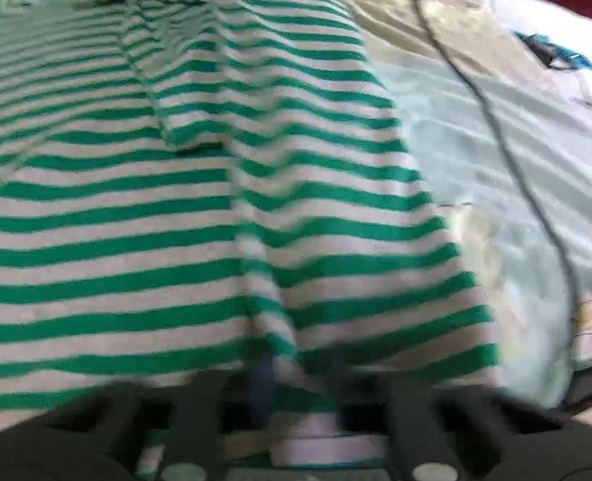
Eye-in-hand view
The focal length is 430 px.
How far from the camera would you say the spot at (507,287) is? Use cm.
21.8 cm
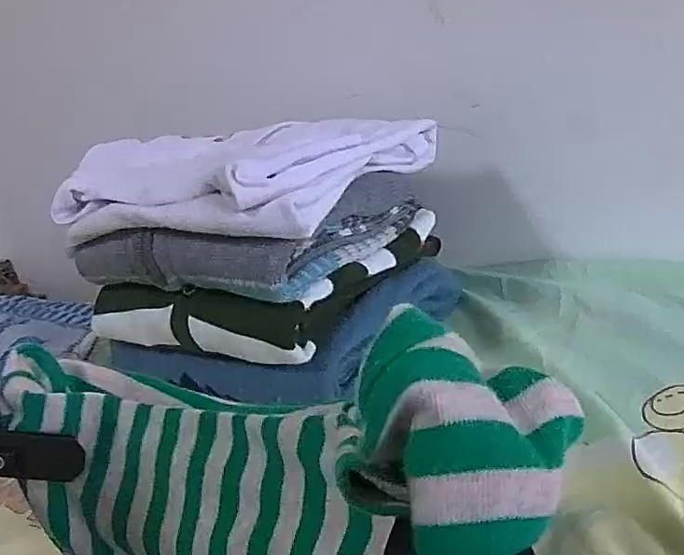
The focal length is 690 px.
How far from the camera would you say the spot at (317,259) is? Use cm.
43.2 cm
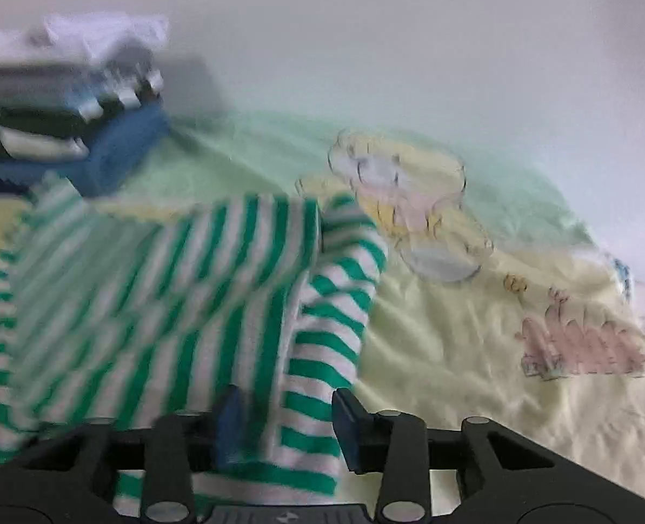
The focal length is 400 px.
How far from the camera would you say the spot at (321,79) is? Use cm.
47.4 cm
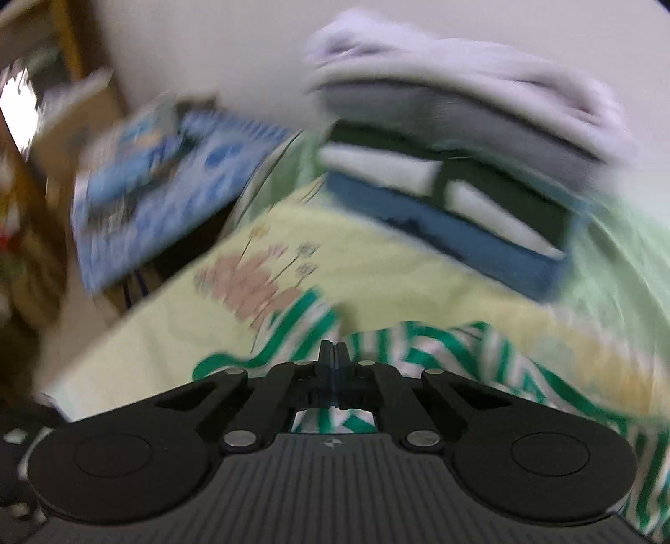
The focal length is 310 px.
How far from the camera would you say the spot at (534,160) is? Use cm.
14.8 cm
